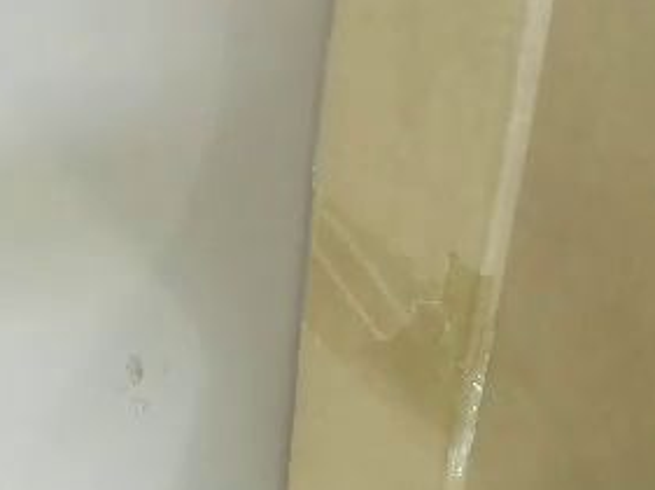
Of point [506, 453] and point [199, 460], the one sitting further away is point [199, 460].
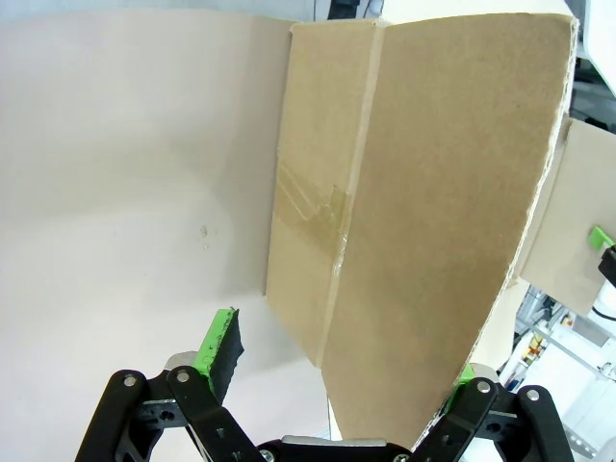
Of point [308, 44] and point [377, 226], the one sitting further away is point [308, 44].
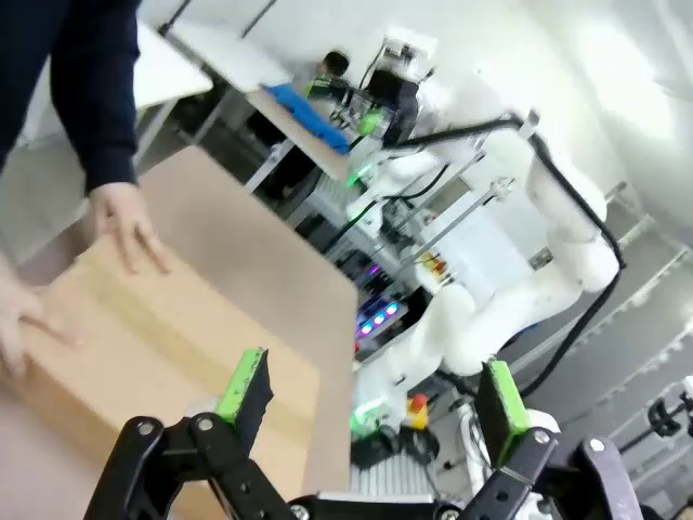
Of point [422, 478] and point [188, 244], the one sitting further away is point [422, 478].
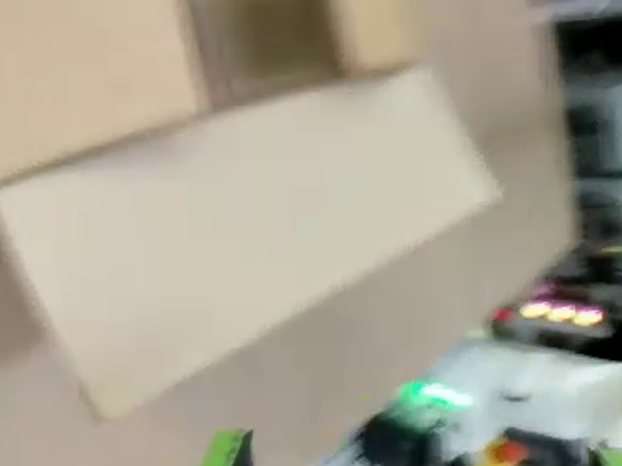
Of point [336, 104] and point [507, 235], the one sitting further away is point [507, 235].
